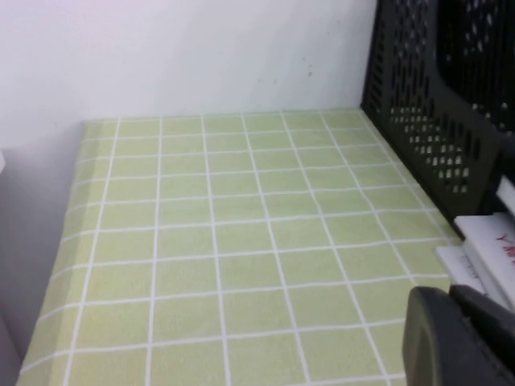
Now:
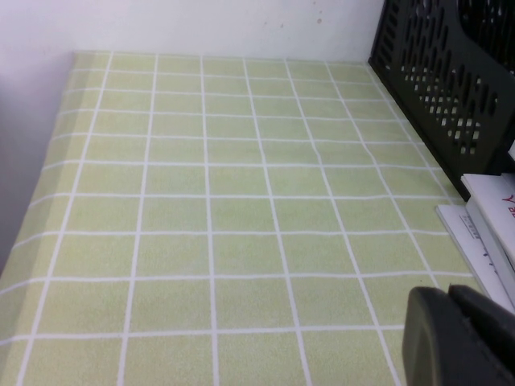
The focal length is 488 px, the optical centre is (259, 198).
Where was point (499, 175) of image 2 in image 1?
[491, 215]
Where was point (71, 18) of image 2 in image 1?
[78, 92]
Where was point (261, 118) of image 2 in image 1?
[261, 172]
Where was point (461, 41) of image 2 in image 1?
[443, 89]
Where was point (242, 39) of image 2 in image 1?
[239, 96]
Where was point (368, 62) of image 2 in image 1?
[360, 107]
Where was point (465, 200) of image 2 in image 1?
[462, 240]
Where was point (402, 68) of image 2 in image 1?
[392, 111]
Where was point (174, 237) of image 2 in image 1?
[186, 300]
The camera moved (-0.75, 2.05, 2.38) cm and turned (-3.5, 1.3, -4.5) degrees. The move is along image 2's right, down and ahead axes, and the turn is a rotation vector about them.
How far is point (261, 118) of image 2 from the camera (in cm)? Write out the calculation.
Match in image 1: (261, 172)
Lens distortion: small
With the camera's turn undone = (261, 172) rotated by (3.5, -1.3, 4.5) degrees = (253, 142)
Shift in y = 142 − 118 = 24 px
Pixels from centre = 142 − 198 = -56 px
Depth = (focal length × move down − pixels from centre × move ahead) ÷ shift = (488 × 2.05 − (-56) × 2.38) ÷ 24 = (1000.4 − (-133.28)) ÷ 24 = 1133.68 ÷ 24 = 47.2 cm
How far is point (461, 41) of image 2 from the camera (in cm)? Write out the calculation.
Match in image 1: (443, 89)
Lens distortion: small
With the camera's turn undone = (443, 89) rotated by (3.5, -1.3, 4.5) degrees = (442, 73)
Shift in y = 73 − 41 = 32 px
Pixels from centre = 73 − 198 = -125 px
Depth = (focal length × move down − pixels from centre × move ahead) ÷ shift = (488 × 2.05 − (-125) × 2.38) ÷ 32 = (1000.4 − (-297.5)) ÷ 32 = 1297.9 ÷ 32 = 40.6 cm
